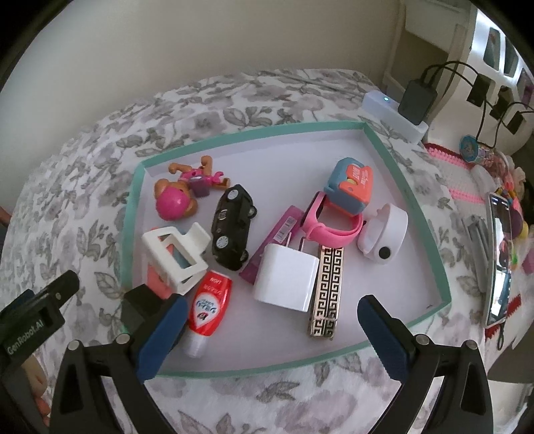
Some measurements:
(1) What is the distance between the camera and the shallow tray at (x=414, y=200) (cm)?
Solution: 17.2 centimeters
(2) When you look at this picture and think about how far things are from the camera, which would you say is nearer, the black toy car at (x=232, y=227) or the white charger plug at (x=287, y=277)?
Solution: the white charger plug
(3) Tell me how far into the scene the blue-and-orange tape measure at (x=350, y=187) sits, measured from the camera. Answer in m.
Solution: 0.161 meters
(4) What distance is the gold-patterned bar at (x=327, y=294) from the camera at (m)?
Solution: 0.154 meters
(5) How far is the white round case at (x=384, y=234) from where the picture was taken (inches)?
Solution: 5.5 inches
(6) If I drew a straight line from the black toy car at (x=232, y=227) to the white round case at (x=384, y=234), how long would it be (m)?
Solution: 0.121 meters
